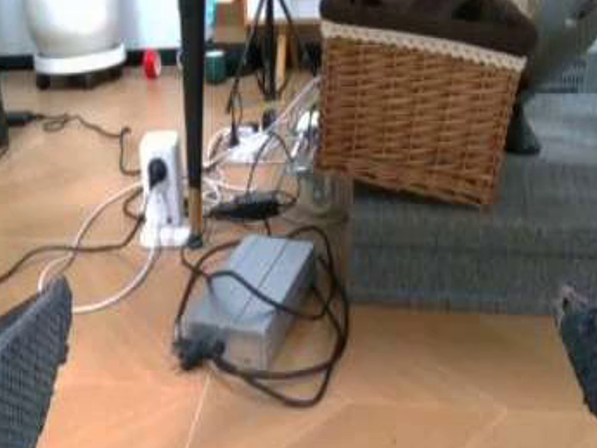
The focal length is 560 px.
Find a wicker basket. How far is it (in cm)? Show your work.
Pixel: (417, 106)
Endpoints: (322, 95), (506, 133)
Size in the image = sqrt((506 - 322)**2 + (133 - 95)**2) = 188 px
True size ~ 28.3 cm
Distance from the camera = focal length * true size / size in the image = 560 * 28.3 / 188 = 84.3 cm
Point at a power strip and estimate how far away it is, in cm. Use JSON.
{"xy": [232, 317], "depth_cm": 81.8}
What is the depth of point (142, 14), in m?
2.56
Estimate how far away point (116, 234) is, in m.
1.18
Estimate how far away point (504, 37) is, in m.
0.80
